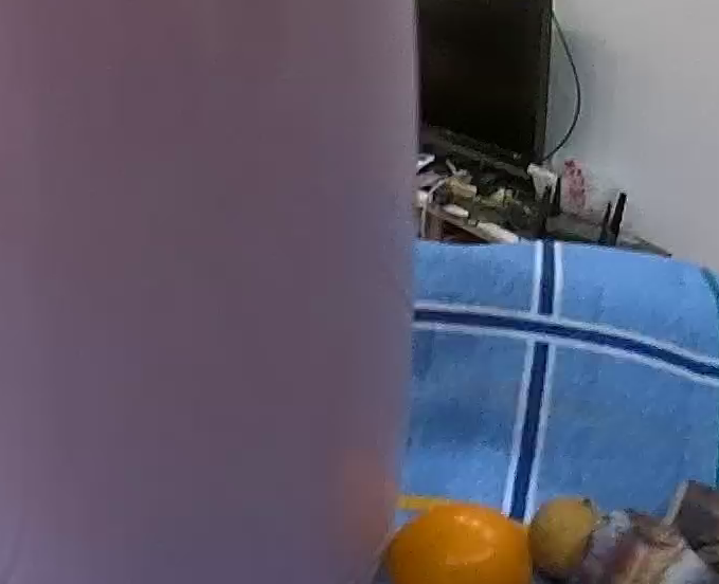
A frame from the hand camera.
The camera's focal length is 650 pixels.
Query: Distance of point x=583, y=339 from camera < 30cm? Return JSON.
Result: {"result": true}
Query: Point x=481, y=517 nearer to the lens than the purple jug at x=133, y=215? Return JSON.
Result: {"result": false}
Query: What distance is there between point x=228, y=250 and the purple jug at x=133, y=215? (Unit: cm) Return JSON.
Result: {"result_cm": 1.6}
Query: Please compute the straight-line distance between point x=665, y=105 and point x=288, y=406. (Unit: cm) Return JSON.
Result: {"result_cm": 154.1}
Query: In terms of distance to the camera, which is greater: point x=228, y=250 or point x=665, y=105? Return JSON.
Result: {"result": "point x=665, y=105"}
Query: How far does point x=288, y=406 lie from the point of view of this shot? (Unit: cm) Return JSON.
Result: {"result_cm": 12.0}
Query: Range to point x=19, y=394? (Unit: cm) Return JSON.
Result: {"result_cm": 10.3}
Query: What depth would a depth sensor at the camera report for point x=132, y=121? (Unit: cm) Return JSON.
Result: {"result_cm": 8.9}
